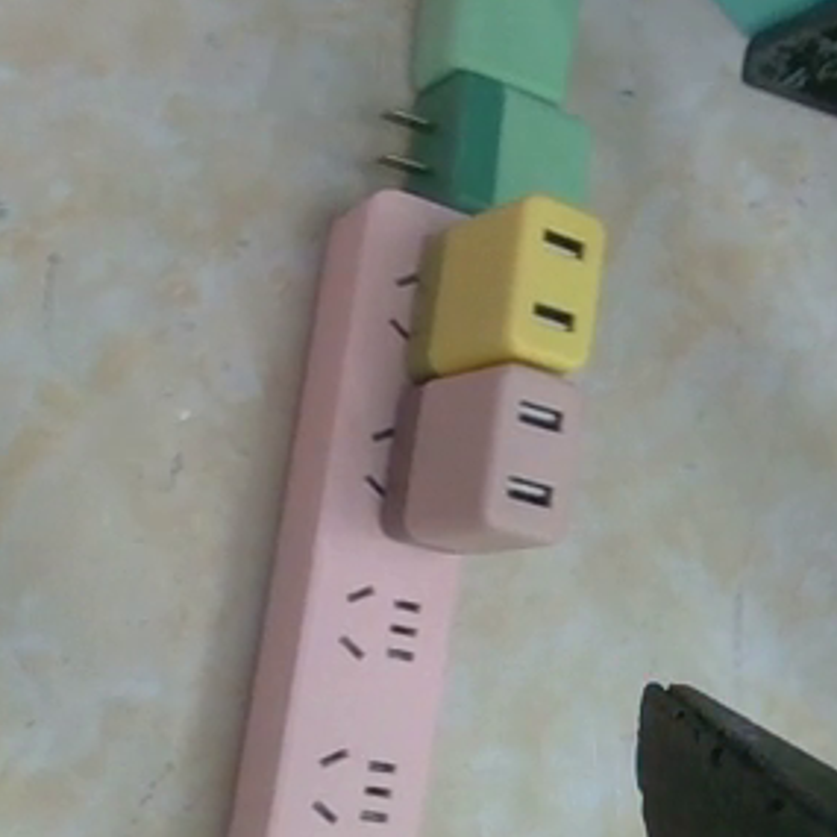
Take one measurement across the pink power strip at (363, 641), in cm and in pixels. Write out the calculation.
Actual size ~ 4.9 cm
Endpoints: (264, 625), (447, 656)
Size in pixels = sqrt((447 - 264)**2 + (656 - 625)**2) = 186 px
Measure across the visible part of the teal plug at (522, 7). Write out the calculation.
Actual size ~ 4.5 cm
Endpoints: (422, 0), (577, 11)
Size in pixels = sqrt((577 - 422)**2 + (11 - 0)**2) = 155 px
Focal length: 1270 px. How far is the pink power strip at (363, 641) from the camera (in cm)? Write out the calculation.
Depth = focal length * actual size / size in pixels = 1270 * 4.9 / 186 = 33.5 cm
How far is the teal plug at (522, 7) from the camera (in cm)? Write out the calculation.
Depth = focal length * actual size / size in pixels = 1270 * 4.5 / 155 = 36.9 cm
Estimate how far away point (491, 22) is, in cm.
35.2
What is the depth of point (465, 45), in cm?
35.1
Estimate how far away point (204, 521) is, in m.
0.339
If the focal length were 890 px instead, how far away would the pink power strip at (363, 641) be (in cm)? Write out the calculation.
Depth = focal length * actual size / size in pixels = 890 * 4.9 / 186 = 23.4 cm
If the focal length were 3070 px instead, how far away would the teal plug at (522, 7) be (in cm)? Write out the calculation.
Depth = focal length * actual size / size in pixels = 3070 * 4.5 / 155 = 89.1 cm
